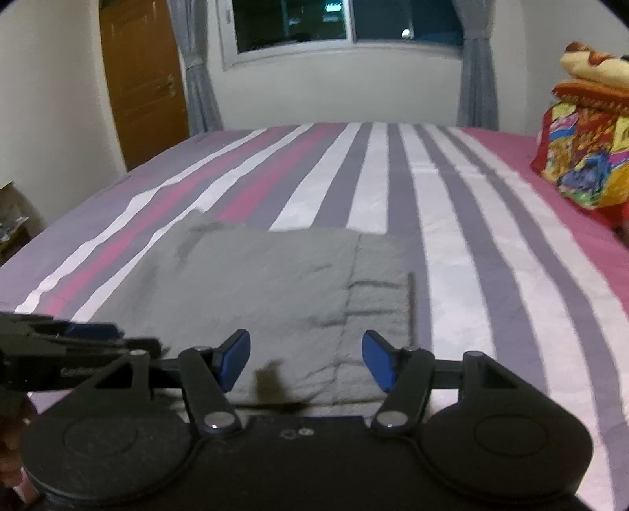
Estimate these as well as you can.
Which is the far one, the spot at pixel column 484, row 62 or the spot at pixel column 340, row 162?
The spot at pixel column 484, row 62
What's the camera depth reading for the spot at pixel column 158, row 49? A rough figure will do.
Approximately 5 feet
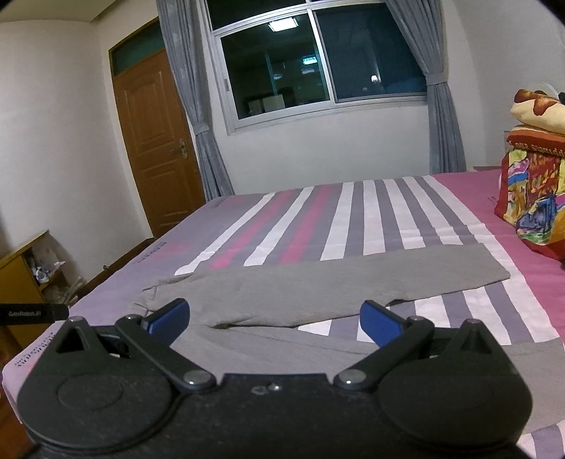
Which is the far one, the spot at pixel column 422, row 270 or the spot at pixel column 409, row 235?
The spot at pixel column 409, row 235
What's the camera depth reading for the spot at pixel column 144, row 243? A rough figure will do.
Approximately 9 feet
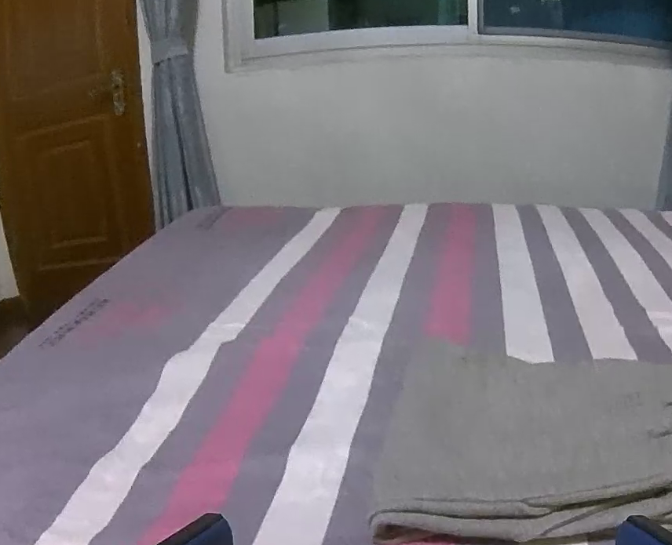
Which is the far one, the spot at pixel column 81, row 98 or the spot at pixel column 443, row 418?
The spot at pixel column 81, row 98
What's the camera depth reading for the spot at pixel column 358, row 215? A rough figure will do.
Approximately 4 feet
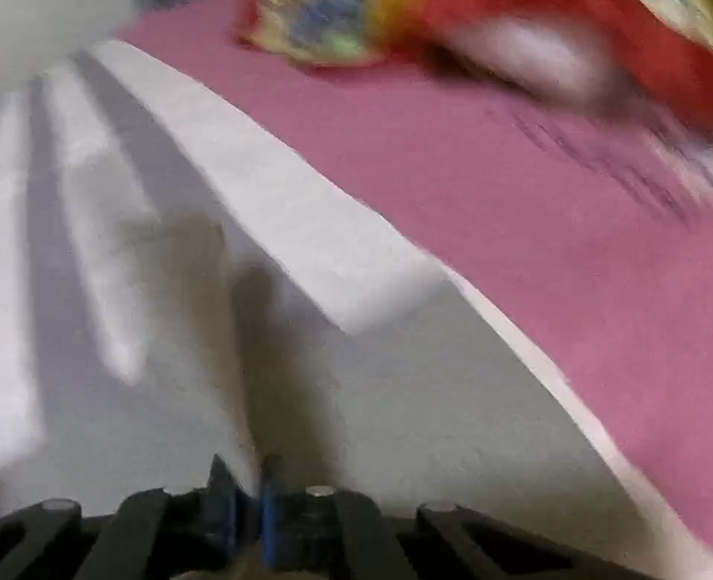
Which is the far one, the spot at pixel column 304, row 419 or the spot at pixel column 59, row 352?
The spot at pixel column 59, row 352
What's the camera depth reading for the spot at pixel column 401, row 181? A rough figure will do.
Approximately 1 foot
